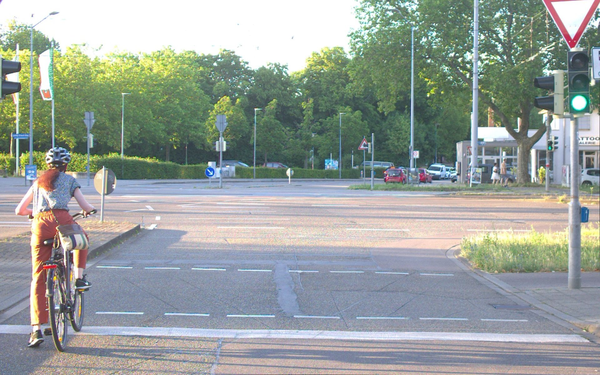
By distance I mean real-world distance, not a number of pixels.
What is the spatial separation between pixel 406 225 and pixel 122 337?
680 inches

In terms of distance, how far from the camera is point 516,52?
72.3 m

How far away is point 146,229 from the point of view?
2306cm

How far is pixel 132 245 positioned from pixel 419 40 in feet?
161

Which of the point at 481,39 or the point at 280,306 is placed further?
the point at 481,39

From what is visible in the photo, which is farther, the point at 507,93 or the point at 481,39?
the point at 507,93

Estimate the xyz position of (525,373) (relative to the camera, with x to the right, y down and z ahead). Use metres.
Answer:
(1.79, 1.48, 8.43)

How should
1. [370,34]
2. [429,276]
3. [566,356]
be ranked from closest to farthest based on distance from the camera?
[566,356], [429,276], [370,34]

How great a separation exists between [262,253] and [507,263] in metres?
4.40

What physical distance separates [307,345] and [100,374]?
2171 millimetres

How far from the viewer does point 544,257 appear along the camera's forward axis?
1769 cm

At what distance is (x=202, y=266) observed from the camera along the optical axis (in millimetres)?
16461

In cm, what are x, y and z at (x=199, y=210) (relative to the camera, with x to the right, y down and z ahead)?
(-284, 77, 3097)

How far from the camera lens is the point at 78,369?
8.32 m

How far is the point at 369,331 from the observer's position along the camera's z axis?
1061 centimetres

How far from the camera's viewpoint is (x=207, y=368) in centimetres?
839

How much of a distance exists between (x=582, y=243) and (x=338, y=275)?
21.3 ft

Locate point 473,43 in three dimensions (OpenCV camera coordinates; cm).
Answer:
(1051, -835, 6402)

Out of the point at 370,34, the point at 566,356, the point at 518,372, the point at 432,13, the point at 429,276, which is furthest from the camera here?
the point at 370,34

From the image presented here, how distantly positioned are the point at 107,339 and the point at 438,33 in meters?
56.6

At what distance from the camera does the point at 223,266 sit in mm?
16570

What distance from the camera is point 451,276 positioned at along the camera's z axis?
16.1m

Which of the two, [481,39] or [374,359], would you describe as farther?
[481,39]
